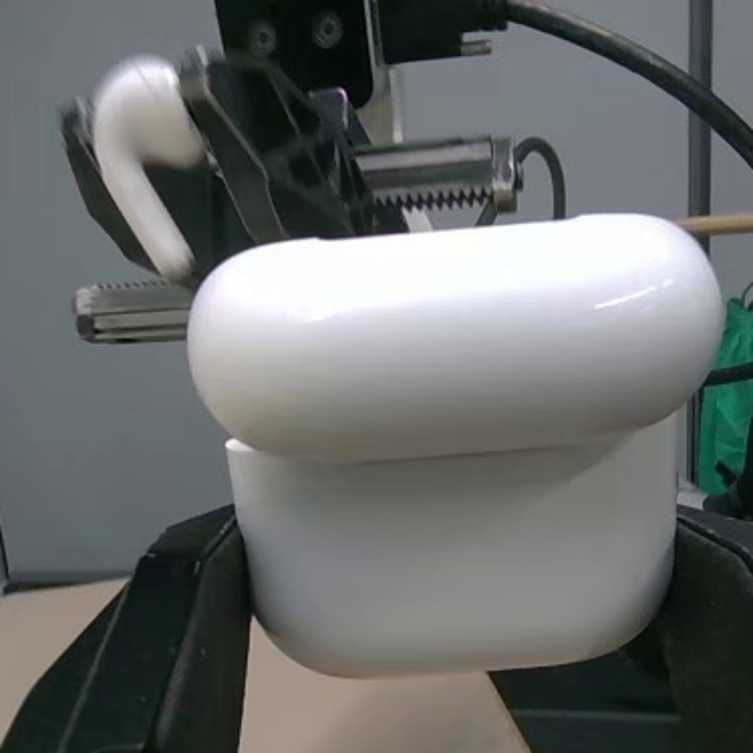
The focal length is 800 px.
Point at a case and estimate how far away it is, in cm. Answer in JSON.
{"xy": [458, 454], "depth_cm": 7.9}
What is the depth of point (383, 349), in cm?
7.0
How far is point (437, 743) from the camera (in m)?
0.405
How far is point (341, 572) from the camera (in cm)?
8.8
